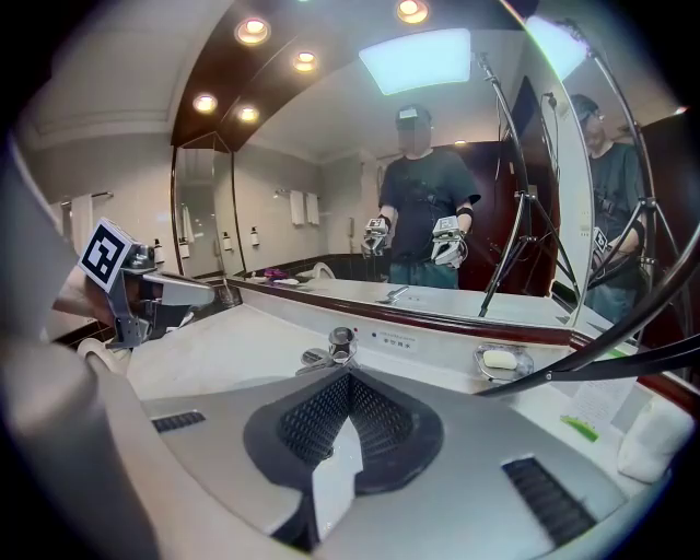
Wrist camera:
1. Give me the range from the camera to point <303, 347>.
44.6 centimeters
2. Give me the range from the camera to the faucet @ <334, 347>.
29.9 centimeters
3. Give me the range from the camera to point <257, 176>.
129.6 centimeters
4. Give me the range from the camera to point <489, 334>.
24.5 centimeters
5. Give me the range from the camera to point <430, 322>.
30.5 centimeters
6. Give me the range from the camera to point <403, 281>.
92.4 centimeters
